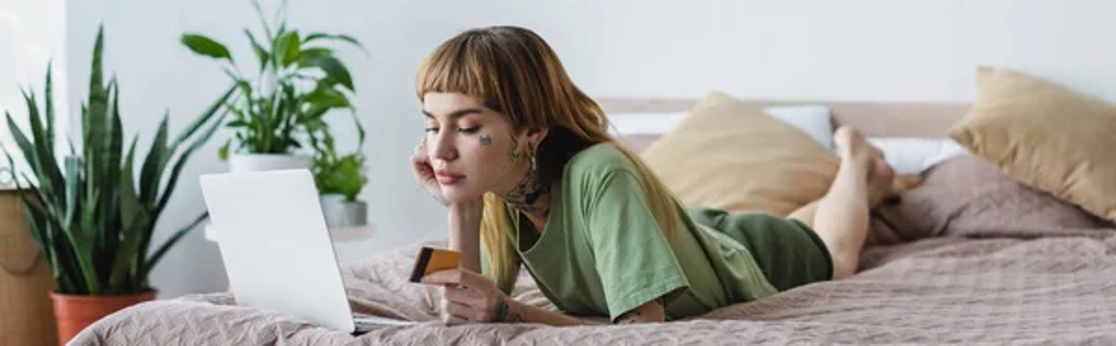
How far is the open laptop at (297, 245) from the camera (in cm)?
158.2
